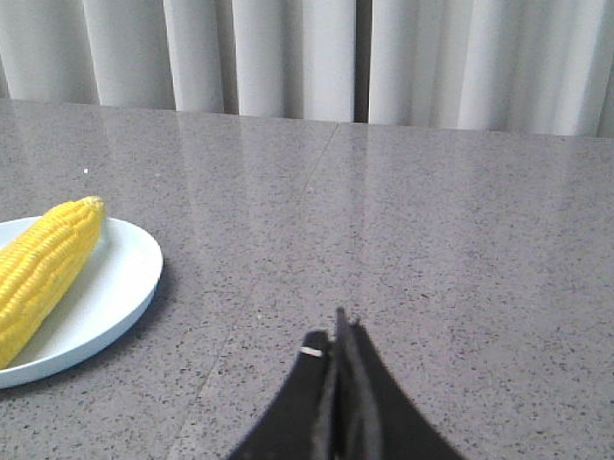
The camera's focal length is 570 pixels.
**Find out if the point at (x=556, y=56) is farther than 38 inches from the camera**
No.

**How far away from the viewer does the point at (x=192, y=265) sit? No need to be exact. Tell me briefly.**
Its depth is about 18 inches.

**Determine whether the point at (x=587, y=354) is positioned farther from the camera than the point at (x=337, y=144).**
No.

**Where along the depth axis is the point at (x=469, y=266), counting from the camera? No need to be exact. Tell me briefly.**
Approximately 17 inches.

